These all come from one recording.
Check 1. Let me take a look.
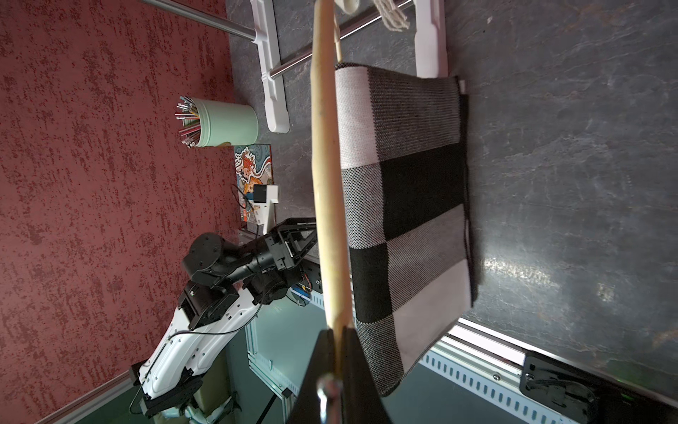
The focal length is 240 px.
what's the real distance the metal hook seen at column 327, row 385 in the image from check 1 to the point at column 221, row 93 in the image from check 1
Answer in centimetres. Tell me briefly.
86.0 centimetres or so.
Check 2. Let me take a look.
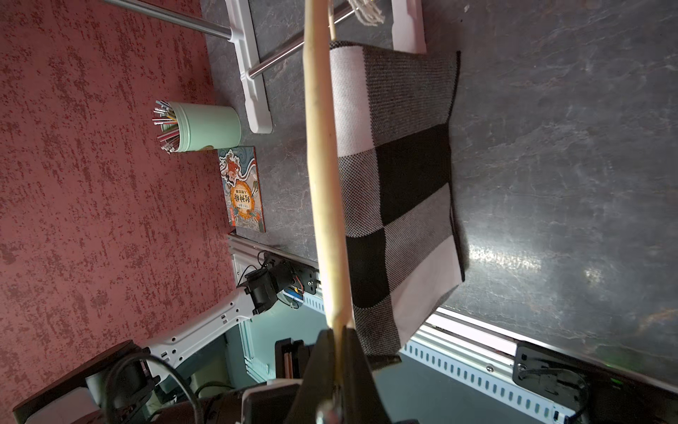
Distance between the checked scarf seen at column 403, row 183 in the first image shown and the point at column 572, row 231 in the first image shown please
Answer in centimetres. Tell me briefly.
Just about 24.8 centimetres.
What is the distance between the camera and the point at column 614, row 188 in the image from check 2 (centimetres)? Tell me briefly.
27.2 centimetres from the camera.
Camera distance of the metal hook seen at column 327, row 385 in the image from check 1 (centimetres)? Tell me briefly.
Roughly 6.9 centimetres from the viewpoint.
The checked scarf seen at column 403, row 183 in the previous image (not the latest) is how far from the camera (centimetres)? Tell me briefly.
Somewhere near 25.4 centimetres.
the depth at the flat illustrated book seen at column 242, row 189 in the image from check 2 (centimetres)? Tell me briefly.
About 71.0 centimetres.
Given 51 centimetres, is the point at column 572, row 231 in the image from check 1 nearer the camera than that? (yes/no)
Yes
